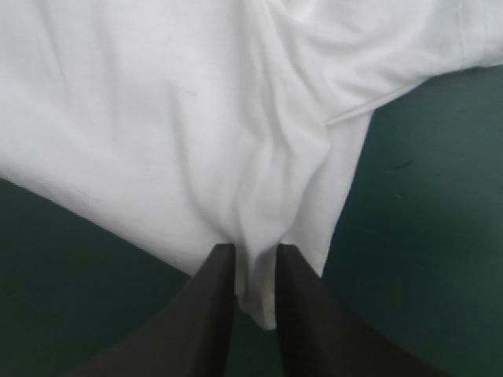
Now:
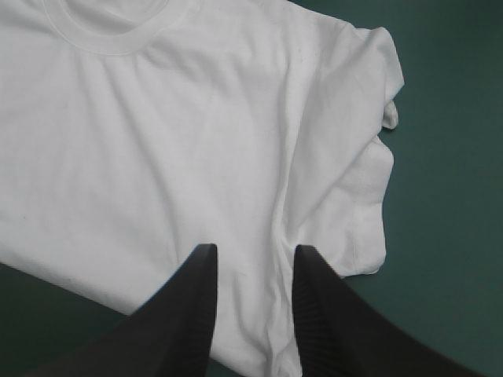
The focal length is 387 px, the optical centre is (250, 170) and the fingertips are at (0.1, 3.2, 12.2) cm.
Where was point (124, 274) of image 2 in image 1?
out of view
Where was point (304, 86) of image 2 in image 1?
out of view
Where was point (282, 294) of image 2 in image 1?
[273, 132]
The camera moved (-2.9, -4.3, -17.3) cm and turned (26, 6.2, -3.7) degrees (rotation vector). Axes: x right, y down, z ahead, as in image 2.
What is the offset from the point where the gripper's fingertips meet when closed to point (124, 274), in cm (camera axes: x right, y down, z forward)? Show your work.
Same point in image 1: out of view, so can't triangulate
Estimated depth ≈ 31.6 cm
Right of the camera = (x − centre x) × depth / focal length = (124 − 250) × 31.6 / 387 = -10.3 cm
Down from the camera = (y − centre y) × depth / focal length = (274 − 170) × 31.6 / 387 = 8.5 cm
Offset = (right, down, depth) − fingertips = (-10.3, 8.5, 31.6) − (0.1, 3.2, 12.2) = (-10.4, 5.3, 19.4) cm
Would the fingertips close on that exact spot? no
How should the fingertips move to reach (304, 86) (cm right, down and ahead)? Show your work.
Same point in image 1: out of view, so can't triangulate
Estimated depth ≈ 34.5 cm
Right of the camera = (x − centre x) × depth / focal length = (304 − 250) × 34.5 / 387 = 4.8 cm
Down from the camera = (y − centre y) × depth / focal length = (86 − 170) × 34.5 / 387 = -7.5 cm
Offset = (right, down, depth) − fingertips = (4.8, -7.5, 34.5) − (0.1, 3.2, 12.2) = (4.7, -10.7, 22.3) cm
Would the fingertips close on that exact spot? no
